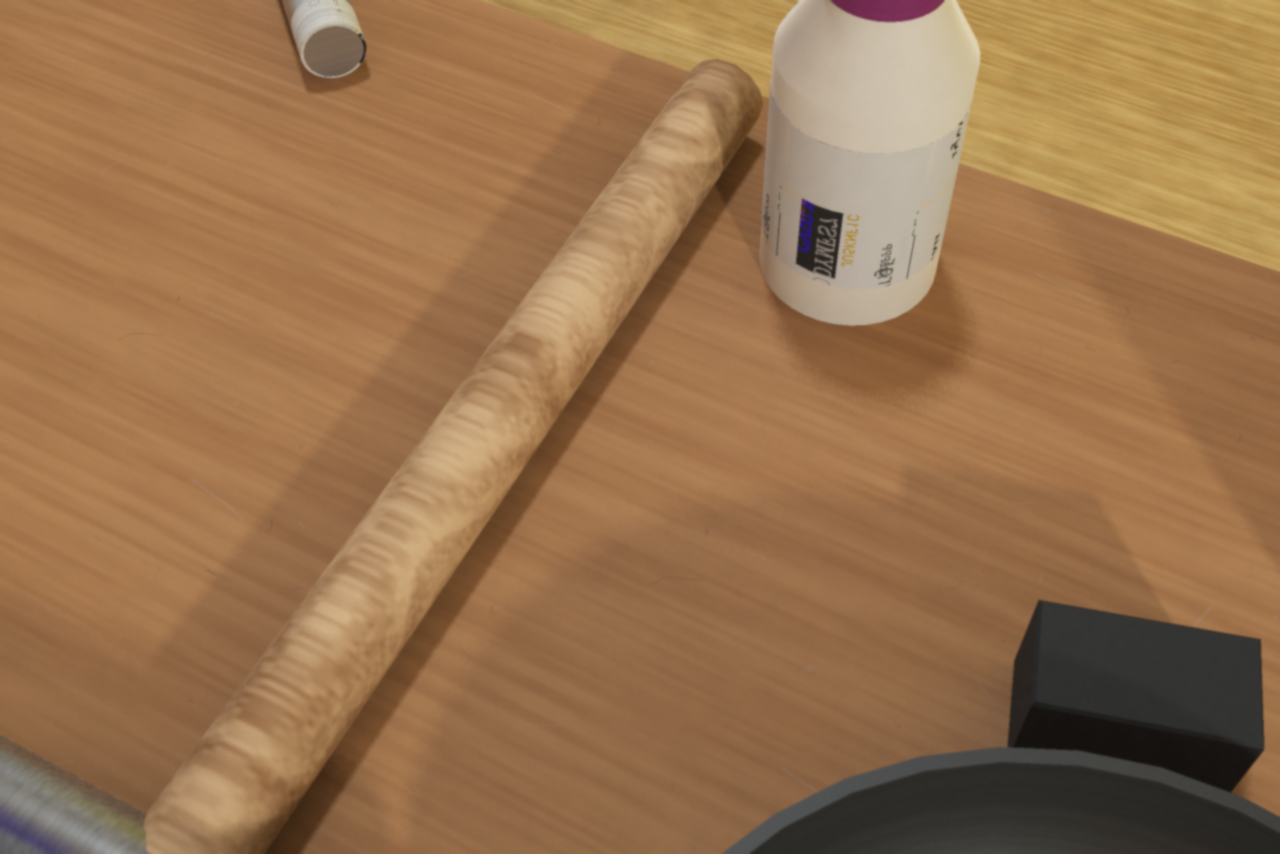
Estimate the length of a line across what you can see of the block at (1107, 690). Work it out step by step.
True size ≈ 5.1 cm
Edge pixels: (1013, 674), (1263, 718)
Apparent size = sqrt((1263 - 1013)^2 + (718 - 674)^2) = 254 px
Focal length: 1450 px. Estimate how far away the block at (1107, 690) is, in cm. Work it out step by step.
Distance = focal length * true size / apparent size = 1450 * 5.1 / 254 = 29.1 cm
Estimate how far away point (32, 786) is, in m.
0.299
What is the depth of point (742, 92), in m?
0.426
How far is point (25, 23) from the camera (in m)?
0.487
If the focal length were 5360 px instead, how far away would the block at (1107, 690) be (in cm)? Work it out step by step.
Distance = focal length * true size / apparent size = 5360 * 5.1 / 254 = 107.6 cm
